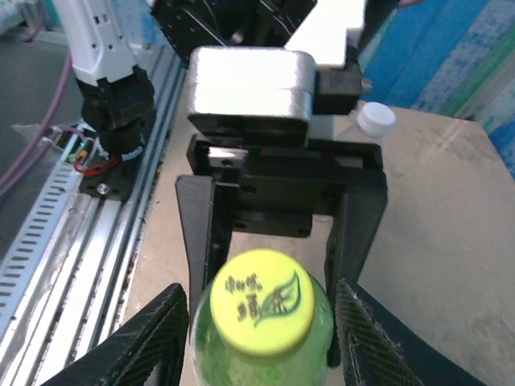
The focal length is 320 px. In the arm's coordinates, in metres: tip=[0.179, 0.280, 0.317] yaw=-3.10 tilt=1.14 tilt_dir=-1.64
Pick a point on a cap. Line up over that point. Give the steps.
Cap: pixel (261, 310)
Spot straight below the gripper: (262, 298)
Error right in the picture ~ -0.002 m
Error up in the picture ~ -0.006 m
Picture right, in the arm's axes = (cos(yaw), sin(yaw)) = (cos(-3.10), sin(-3.10)) = (-0.999, -0.042)
Picture up, in the arm's axes = (-sin(yaw), cos(yaw)) = (0.042, -0.999)
Move = error right * picture right + error up * picture up = -0.002 * (-0.999, -0.042) + (-0.006) * (0.042, -0.999) = (0.002, 0.006) m
Target = tip + move = (0.179, 0.280) + (0.002, 0.006) = (0.181, 0.286) m
Distance to move = sqrt(0.002**2 + 0.006**2) = 0.006 m
Lined up before moving (within 0.02 m)? 0.006 < 0.02, so yes
